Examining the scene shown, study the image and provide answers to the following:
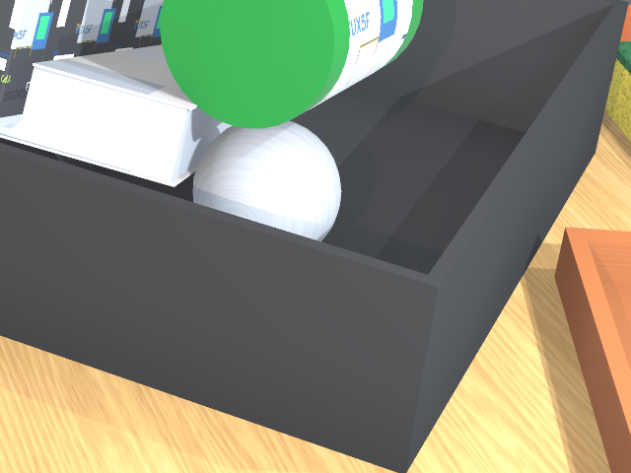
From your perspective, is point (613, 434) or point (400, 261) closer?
point (613, 434)

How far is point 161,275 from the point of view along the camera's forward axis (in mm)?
551

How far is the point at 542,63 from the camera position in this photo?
2.444 feet

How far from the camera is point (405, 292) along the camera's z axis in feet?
1.695

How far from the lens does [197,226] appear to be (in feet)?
1.758

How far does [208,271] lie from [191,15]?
105 millimetres

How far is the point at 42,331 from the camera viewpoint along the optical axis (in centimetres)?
58.3

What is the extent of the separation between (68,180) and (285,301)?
0.082 m

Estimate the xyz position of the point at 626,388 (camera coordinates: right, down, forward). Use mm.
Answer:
(106, 52, 565)

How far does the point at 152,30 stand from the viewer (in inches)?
27.31

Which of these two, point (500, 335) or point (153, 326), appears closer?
point (153, 326)

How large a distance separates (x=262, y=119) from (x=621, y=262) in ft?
0.524

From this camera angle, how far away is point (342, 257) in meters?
0.520

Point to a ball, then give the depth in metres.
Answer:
(271, 178), 0.609 metres

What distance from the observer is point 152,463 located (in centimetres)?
54.2

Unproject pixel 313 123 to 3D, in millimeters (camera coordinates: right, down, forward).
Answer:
(-1, -51, 749)

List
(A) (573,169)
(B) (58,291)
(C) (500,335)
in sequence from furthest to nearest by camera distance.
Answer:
1. (A) (573,169)
2. (C) (500,335)
3. (B) (58,291)

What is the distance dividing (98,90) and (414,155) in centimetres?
17.9
